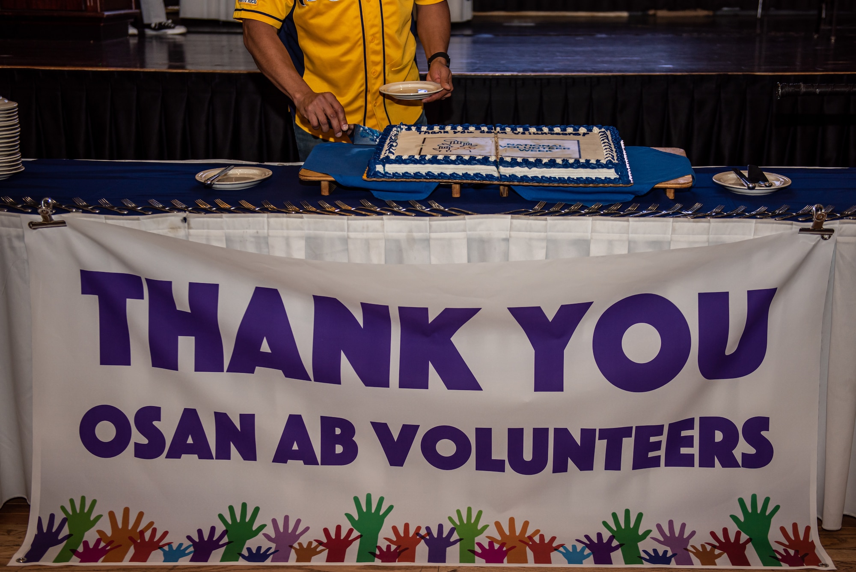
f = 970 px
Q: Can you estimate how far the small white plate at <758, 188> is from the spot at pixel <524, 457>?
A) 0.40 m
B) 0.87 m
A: B
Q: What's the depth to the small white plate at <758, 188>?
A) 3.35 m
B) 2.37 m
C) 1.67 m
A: B
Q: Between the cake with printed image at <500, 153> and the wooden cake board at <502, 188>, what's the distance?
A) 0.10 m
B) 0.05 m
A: A
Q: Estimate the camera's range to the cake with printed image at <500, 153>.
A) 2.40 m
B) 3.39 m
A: A
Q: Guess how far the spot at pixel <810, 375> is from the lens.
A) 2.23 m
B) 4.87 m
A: A
